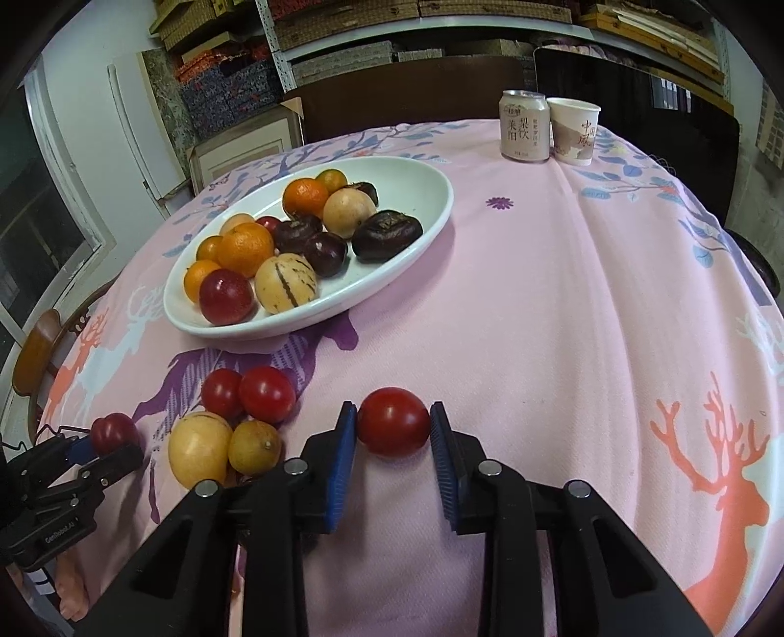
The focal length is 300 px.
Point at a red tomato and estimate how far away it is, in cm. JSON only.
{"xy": [393, 420], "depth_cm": 10.9}
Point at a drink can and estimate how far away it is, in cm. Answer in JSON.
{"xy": [523, 127], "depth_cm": 26.8}
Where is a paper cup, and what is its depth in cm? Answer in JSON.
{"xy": [574, 130], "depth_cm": 25.2}
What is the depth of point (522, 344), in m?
0.15
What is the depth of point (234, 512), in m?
0.06
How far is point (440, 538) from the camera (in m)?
0.10
